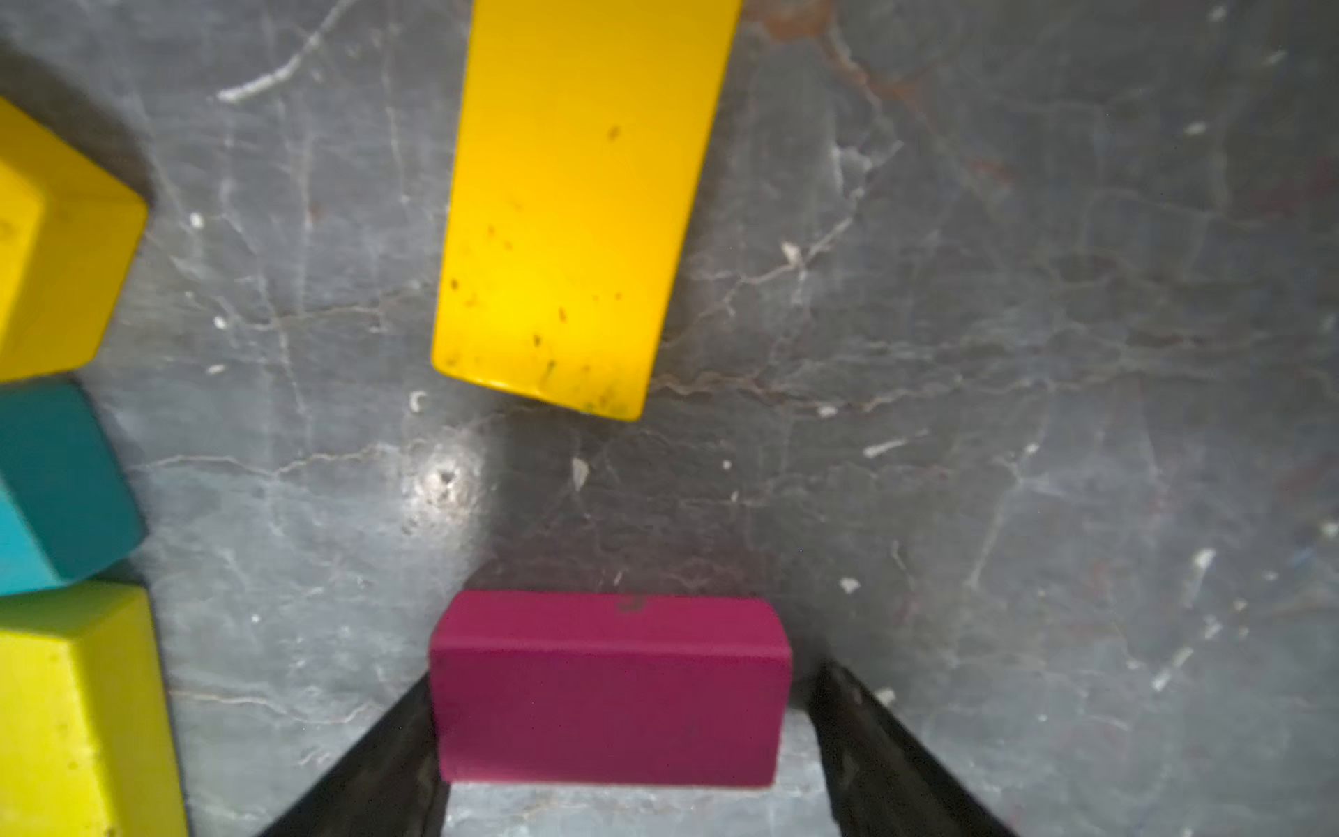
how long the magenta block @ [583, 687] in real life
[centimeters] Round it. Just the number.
6

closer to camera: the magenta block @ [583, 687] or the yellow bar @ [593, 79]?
yellow bar

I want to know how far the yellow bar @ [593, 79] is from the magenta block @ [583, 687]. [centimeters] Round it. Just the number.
8

